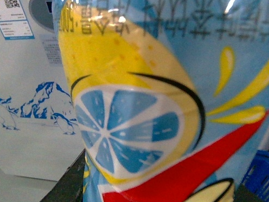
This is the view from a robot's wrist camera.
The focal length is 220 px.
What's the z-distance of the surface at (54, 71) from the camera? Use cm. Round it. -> About 42 cm from the camera.
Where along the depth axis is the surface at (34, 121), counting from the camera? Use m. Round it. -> Its depth is about 0.55 m.
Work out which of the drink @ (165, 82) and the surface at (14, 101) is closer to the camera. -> The drink @ (165, 82) is nearer the lens.
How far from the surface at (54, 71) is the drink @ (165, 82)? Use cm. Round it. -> I'd say 40 cm.
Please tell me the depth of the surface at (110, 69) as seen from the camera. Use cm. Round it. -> Depth: 6 cm.
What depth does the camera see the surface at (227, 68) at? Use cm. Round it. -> Its depth is about 6 cm.
